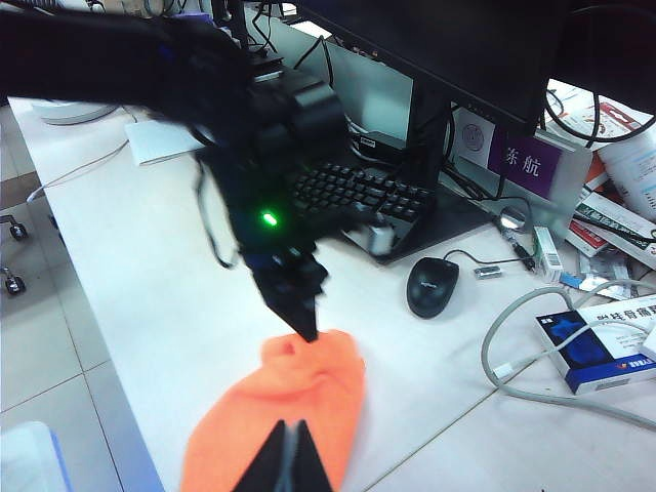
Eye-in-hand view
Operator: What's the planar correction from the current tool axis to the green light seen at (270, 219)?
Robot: 4.8 centimetres to the left, 9.6 centimetres down
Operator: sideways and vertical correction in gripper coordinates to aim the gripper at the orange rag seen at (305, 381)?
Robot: 2.9 centimetres to the left, 32.4 centimetres down
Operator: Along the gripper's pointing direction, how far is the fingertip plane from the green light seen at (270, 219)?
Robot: 26.5 centimetres
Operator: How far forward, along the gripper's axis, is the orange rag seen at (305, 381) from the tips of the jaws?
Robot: 30.4 centimetres
